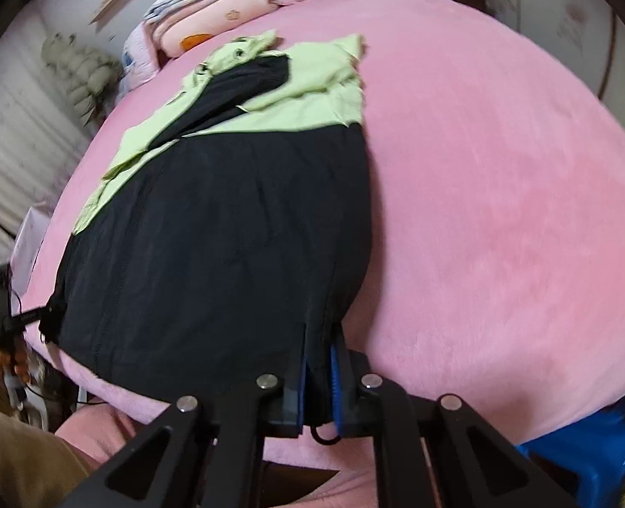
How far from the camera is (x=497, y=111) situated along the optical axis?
0.177m

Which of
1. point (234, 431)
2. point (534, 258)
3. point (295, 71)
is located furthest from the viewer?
point (295, 71)

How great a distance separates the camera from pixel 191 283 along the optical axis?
18.3 cm

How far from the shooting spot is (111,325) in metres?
0.200

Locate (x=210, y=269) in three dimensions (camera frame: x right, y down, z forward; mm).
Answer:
(-76, 11, 183)

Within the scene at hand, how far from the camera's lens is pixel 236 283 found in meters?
0.169

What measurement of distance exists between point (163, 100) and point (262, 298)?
0.752 meters

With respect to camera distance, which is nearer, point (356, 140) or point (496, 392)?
point (496, 392)

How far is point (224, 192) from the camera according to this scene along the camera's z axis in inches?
8.50

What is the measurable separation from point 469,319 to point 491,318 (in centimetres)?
1.4

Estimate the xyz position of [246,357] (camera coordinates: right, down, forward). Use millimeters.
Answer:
(-40, 62, 146)

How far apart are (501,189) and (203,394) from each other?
250mm

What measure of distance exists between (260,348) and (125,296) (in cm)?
17.2

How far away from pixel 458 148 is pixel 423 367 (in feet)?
0.543

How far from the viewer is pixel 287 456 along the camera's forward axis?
11.4 cm

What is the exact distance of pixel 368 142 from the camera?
0.202 m

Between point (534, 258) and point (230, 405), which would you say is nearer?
point (230, 405)

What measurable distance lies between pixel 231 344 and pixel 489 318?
155 mm

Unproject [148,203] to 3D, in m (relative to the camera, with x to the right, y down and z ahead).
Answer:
(-0.201, -0.064, 0.268)

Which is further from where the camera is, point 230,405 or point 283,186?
point 283,186

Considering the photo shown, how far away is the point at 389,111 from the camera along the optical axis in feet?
0.712

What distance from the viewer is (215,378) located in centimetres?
14.6

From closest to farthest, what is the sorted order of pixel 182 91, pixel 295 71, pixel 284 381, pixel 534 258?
pixel 284 381
pixel 534 258
pixel 295 71
pixel 182 91
